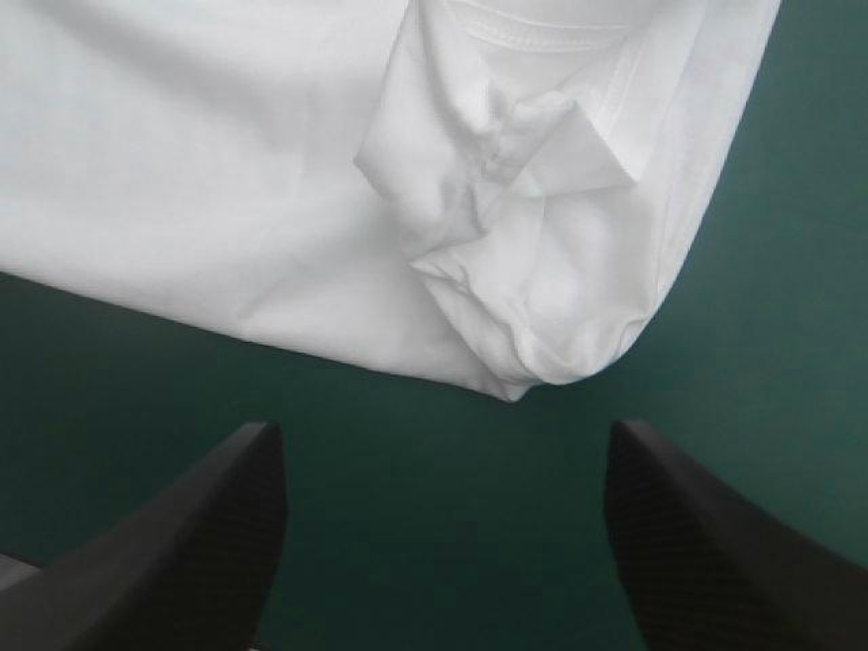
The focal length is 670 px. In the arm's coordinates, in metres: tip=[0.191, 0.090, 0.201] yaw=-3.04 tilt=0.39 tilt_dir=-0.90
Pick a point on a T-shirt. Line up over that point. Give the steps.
T-shirt: at (529, 341)
Where the gripper would land: (501, 381)
Offset right in the image: about 0.009 m
Offset up in the image: about 0.014 m
Image right, in the arm's axes = (cos(yaw), sin(yaw)) = (cos(-3.04), sin(-3.04)) = (-0.995, -0.101)
Image up, in the arm's axes = (-sin(yaw), cos(yaw)) = (0.101, -0.995)
Move = offset right * image right + offset up * image up = 0.009 * (-0.995, -0.101) + 0.014 * (0.101, -0.995) = (-0.008, -0.015) m
New position = tip + move = (0.191, 0.090) + (-0.008, -0.015) = (0.183, 0.075) m
Distance to move = sqrt((-0.008)^2 + (-0.015)^2) = 0.017 m
Lined up to begin with (within 0.02 m)? 0.017 < 0.02, so yes
